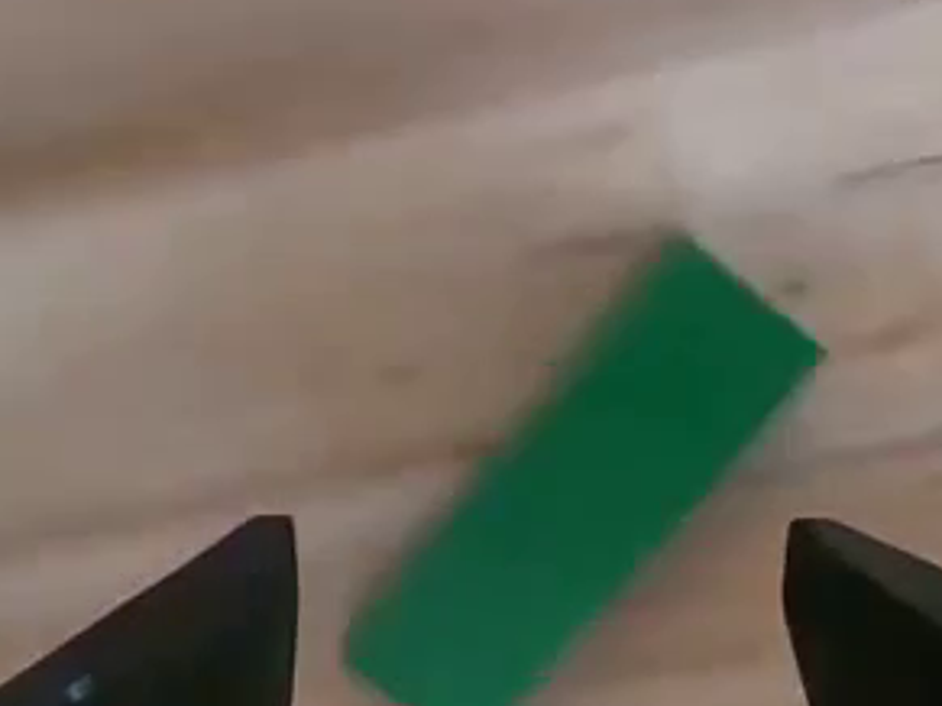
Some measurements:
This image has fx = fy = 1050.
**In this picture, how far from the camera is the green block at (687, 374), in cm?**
14.6 centimetres

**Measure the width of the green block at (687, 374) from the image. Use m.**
0.026 metres

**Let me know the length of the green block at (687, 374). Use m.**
0.079 metres

